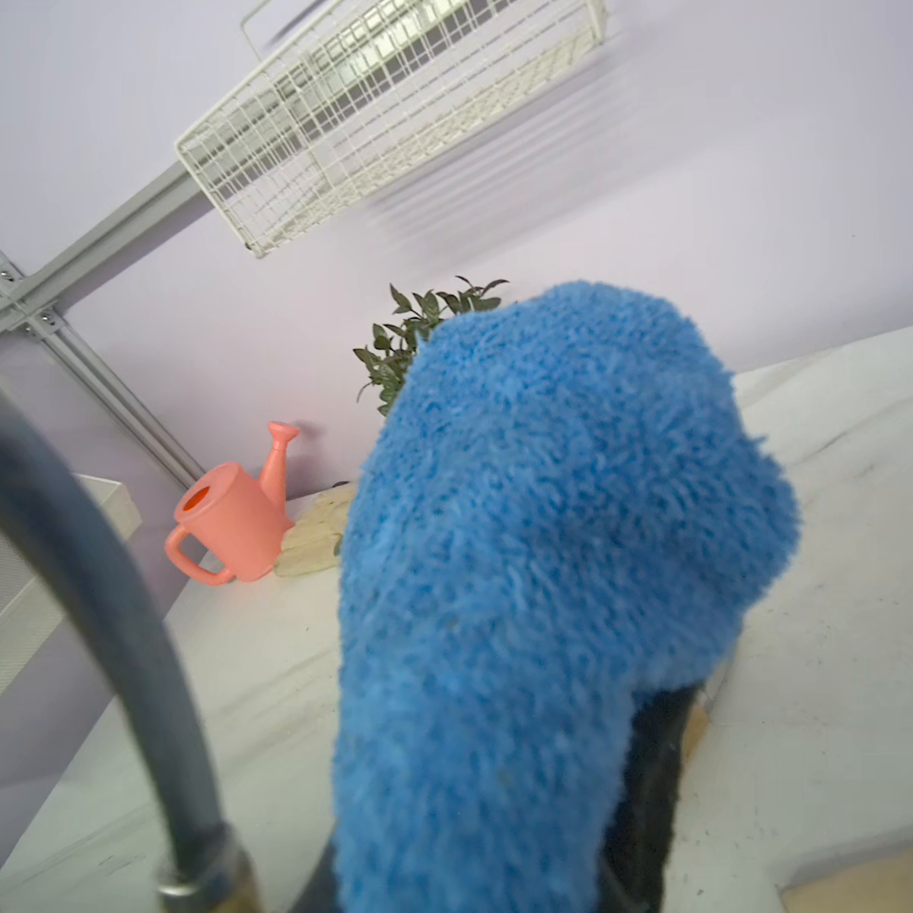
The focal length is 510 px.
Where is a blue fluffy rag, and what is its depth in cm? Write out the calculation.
Position in the image: (571, 530)
Edge pixels: (341, 592), (746, 609)
Size in pixels = sqrt((746 - 341)**2 + (609 - 592)**2) = 405 px
True size ~ 5.0 cm
Depth = focal length * true size / size in pixels = 510 * 5.0 / 405 = 6.3 cm
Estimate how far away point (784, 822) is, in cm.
26.0
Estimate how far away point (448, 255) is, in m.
0.525
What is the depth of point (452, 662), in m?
0.052
